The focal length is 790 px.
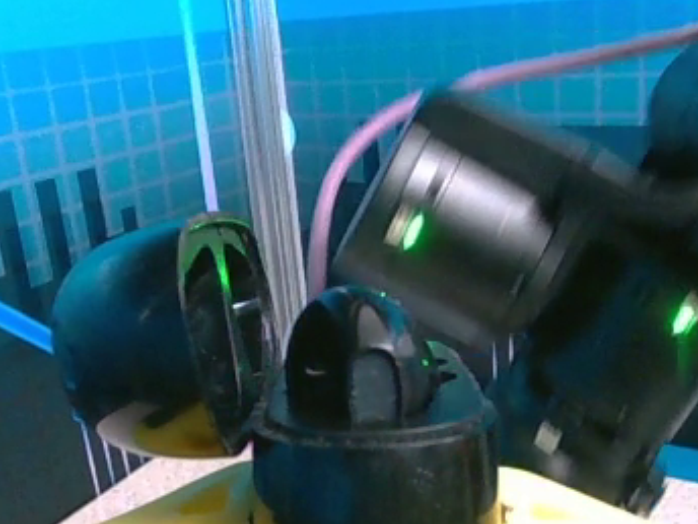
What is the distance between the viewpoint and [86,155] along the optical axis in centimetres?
70.1

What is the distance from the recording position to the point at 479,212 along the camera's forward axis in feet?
0.744

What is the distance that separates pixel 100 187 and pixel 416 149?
1.798 feet

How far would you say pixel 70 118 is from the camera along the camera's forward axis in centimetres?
68.3

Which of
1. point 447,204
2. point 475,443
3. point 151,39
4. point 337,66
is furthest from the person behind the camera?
point 337,66

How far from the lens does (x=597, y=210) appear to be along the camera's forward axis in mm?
228

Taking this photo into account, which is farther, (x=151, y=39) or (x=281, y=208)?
(x=281, y=208)

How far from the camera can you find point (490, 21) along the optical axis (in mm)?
714

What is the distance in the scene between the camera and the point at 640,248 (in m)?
0.232

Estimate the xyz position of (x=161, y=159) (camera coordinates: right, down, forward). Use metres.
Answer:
(-0.183, -0.101, 0.774)

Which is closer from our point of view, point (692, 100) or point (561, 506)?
point (561, 506)

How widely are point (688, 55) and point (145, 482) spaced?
2.137 feet

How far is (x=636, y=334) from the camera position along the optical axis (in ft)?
0.759

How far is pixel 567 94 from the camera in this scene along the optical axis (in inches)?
27.50

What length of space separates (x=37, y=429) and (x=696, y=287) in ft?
1.973

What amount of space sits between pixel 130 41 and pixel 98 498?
0.423m

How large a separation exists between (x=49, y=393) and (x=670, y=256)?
58.4cm

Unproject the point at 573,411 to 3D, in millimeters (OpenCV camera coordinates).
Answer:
(69, 46, 244)

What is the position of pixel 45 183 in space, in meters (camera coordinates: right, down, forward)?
(-0.255, -0.066, 0.669)

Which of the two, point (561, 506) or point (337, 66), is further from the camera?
point (337, 66)

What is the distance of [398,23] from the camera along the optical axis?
0.763 meters

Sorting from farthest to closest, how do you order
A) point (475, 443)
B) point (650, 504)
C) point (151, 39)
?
point (151, 39), point (650, 504), point (475, 443)
